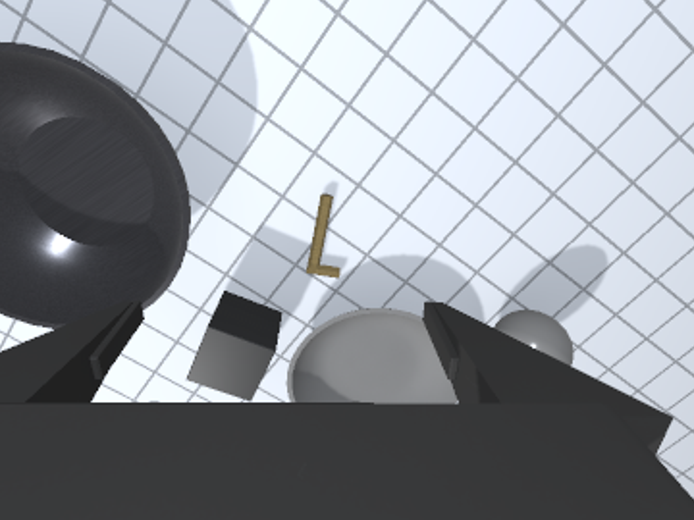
Determine the distance from the ball at <538, 334> to the cube at <236, 347>. Answer: ~0.152 metres
does the bowl at <35, 183> sit further than 0.1 metres away from the lens
Yes or no? Answer: yes
From the camera's viewpoint, is point <355, 372> closer in than the ball at <538, 334>? Yes or no? Answer: no
